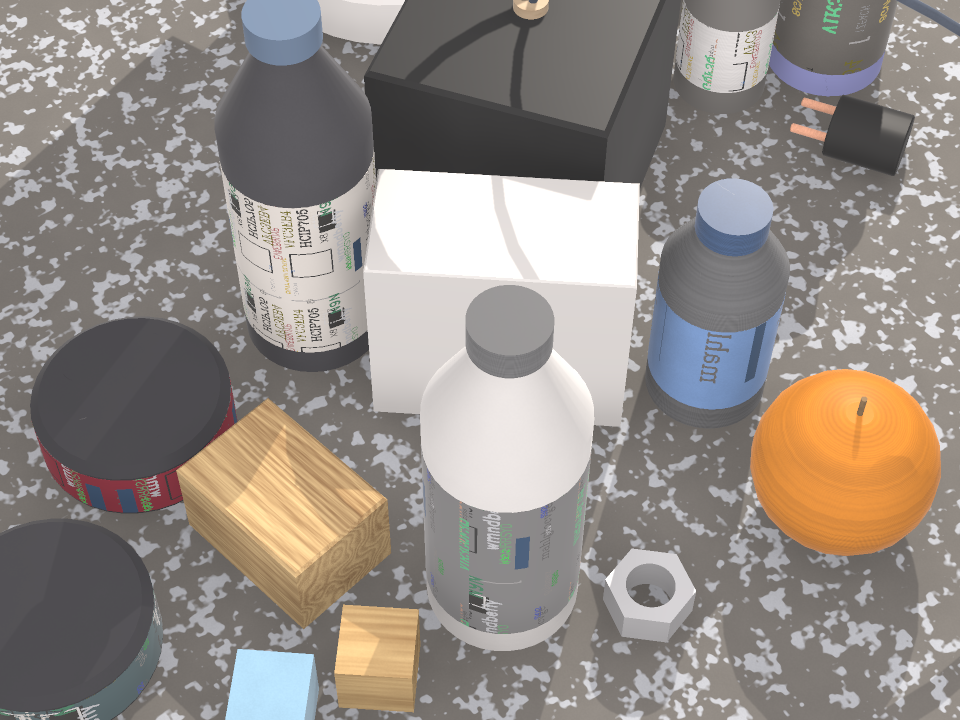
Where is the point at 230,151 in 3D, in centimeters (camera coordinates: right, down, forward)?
(-9.9, -8.3, 71.6)

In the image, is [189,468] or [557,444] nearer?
[557,444]

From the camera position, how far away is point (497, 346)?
1.969ft

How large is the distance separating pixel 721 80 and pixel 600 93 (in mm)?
156

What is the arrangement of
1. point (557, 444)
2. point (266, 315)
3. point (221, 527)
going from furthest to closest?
point (266, 315), point (221, 527), point (557, 444)

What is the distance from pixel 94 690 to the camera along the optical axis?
688 mm

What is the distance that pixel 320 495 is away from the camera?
0.724 metres

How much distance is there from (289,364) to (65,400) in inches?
4.08

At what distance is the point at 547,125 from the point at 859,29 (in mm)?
217

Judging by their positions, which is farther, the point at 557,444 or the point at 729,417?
the point at 729,417

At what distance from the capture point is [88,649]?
2.278 feet

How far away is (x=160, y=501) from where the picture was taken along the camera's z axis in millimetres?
763

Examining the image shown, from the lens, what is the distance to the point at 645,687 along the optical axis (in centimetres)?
72.4

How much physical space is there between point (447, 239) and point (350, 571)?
0.463ft

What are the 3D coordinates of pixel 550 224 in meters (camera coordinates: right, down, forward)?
(0.029, -0.055, 0.737)

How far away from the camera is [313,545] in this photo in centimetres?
71.1

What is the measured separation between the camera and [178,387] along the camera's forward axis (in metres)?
0.768
